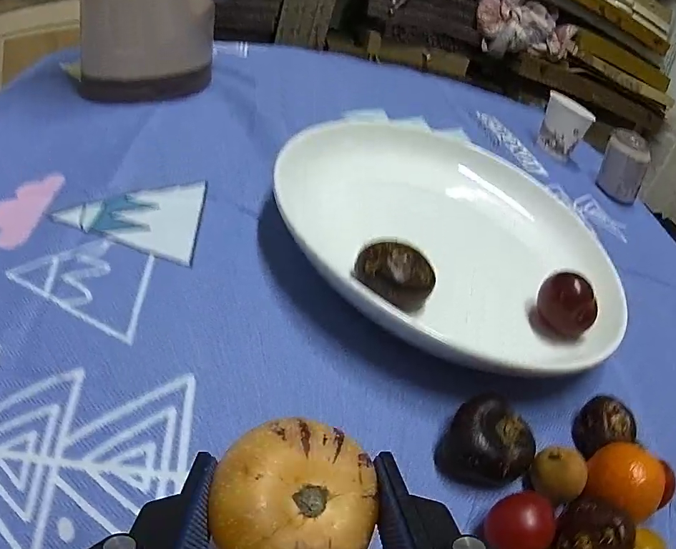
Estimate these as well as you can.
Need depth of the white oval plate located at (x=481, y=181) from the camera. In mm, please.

That's 374 millimetres.

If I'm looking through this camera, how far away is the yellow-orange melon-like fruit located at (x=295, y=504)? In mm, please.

89 millimetres from the camera.

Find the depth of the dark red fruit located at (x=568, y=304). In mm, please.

It's 235 millimetres away.

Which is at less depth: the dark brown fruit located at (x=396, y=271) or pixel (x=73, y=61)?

The dark brown fruit located at (x=396, y=271) is nearer the lens.

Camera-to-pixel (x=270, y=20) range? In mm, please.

Estimated at 1245 millimetres.

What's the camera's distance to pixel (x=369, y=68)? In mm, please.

About 638 millimetres.

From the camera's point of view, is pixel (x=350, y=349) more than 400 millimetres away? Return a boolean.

false

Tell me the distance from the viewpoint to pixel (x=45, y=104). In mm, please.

It's 381 millimetres away.

